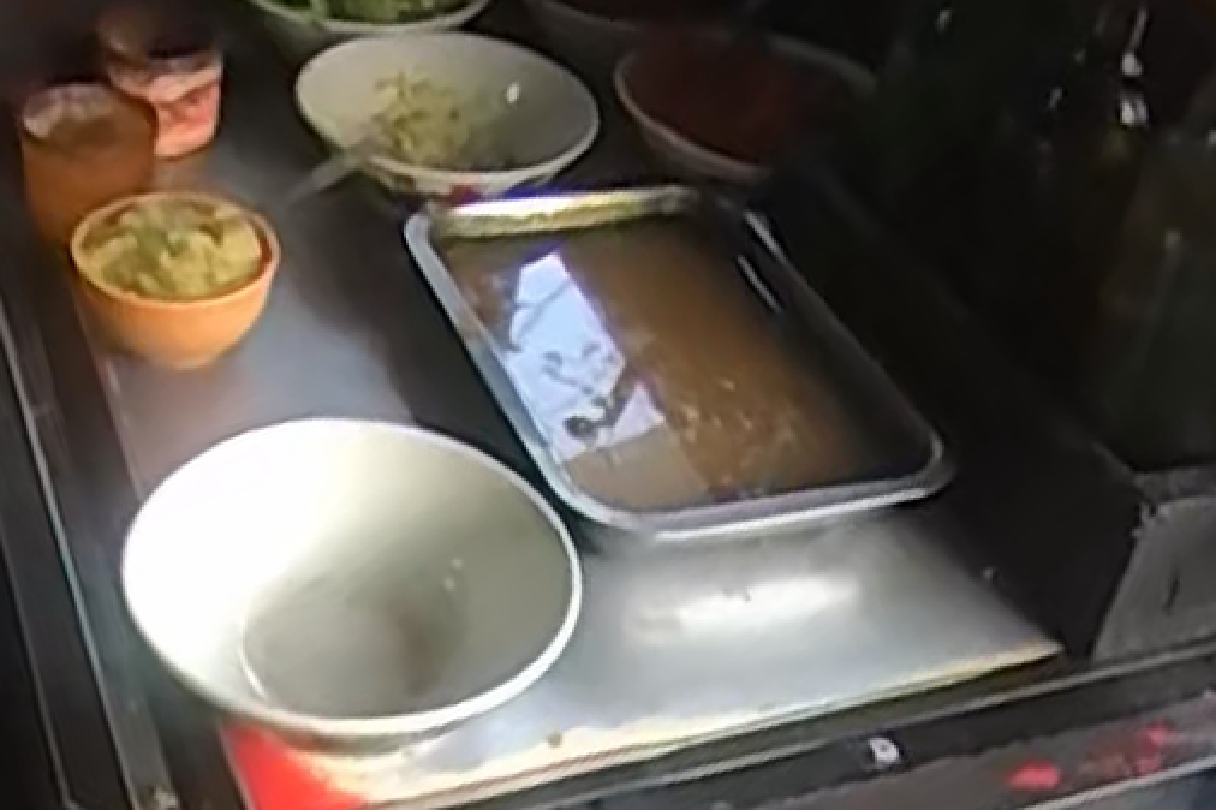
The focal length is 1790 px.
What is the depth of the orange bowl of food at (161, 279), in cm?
79.3
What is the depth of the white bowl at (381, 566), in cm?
64.5
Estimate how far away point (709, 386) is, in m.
0.786
